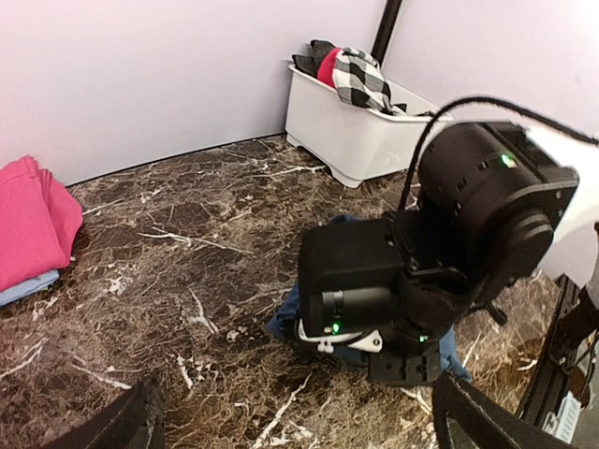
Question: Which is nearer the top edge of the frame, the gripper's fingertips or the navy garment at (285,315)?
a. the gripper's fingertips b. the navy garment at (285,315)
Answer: b.

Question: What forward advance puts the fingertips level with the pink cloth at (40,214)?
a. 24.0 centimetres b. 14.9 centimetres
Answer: a.

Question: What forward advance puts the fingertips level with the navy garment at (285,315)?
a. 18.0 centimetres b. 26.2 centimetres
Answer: a.

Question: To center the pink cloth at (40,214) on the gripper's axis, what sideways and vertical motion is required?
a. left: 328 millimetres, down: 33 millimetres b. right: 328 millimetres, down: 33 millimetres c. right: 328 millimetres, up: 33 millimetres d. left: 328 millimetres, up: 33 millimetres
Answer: a.

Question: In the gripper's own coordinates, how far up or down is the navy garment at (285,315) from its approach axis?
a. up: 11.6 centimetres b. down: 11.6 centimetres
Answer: b.

